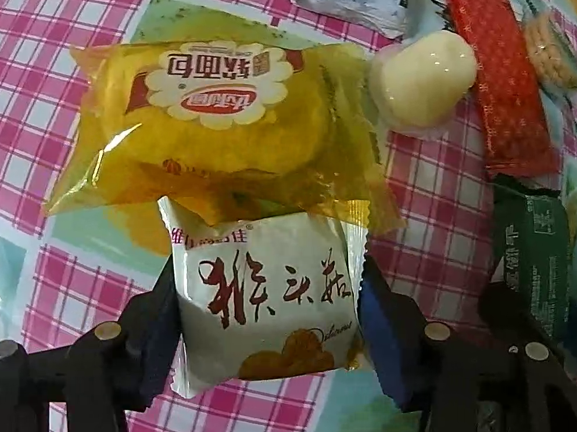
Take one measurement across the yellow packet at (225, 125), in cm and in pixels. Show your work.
Real size ~ 5.6 cm
Edges: (222, 220), (229, 38)
Size in pixels = sqrt((229 - 222)**2 + (220 - 38)**2) = 182 px
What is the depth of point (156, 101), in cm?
9.2
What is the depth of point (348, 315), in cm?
10.1
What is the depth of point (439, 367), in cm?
6.4
